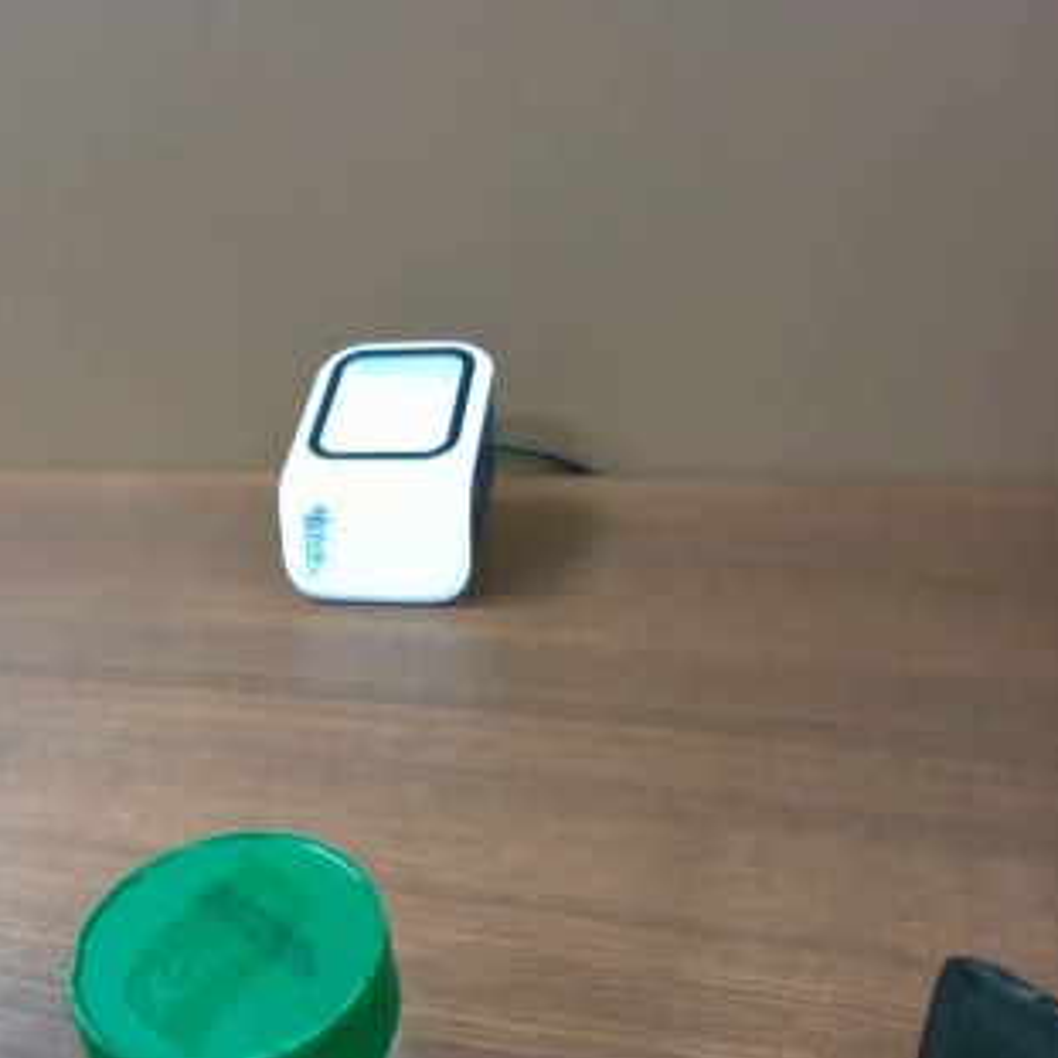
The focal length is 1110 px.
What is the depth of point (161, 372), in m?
0.675
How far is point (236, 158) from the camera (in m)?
0.596
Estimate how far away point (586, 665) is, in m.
0.460
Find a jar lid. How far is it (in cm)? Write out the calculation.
Location: (233, 981)
Endpoints: (81, 1028), (393, 959)
Size in the image = sqrt((393 - 81)^2 + (1028 - 959)^2) = 320 px
True size ≈ 6.1 cm
Depth = focal length * true size / size in the image = 1110 * 6.1 / 320 = 21.2 cm
